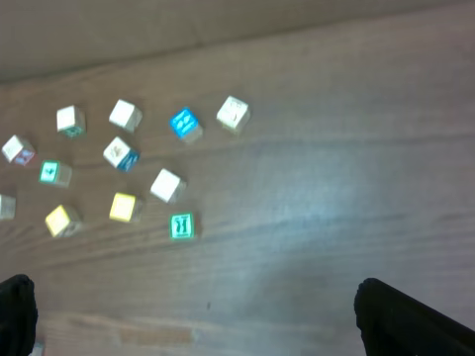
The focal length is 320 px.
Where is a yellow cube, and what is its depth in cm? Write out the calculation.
Pixel: (63, 219)
Endpoints: (52, 212), (73, 232)
Apparent span = sqrt((73 - 52)^2 + (232 - 212)^2) = 29 px
Actual span: about 3.9 cm
Distance = focal length * actual span / apparent span = 320 * 3.9 / 29 = 43.0 cm
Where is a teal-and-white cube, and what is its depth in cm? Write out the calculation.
Pixel: (182, 221)
Endpoints: (182, 213), (182, 239)
Apparent span = 239 - 213 = 26 px
Actual span: about 3.2 cm
Distance = focal length * actual span / apparent span = 320 * 3.2 / 26 = 39.4 cm
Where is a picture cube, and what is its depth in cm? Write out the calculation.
Pixel: (125, 118)
Endpoints: (114, 109), (138, 122)
Apparent span = sqrt((138 - 114)^2 + (122 - 109)^2) = 27 px
Actual span: about 3.8 cm
Distance = focal length * actual span / apparent span = 320 * 3.8 / 27 = 45.0 cm
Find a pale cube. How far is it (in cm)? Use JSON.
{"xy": [0, 204], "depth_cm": 46.4}
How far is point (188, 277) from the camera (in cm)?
39.8
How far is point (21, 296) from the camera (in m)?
0.086
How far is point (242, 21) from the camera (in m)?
0.420
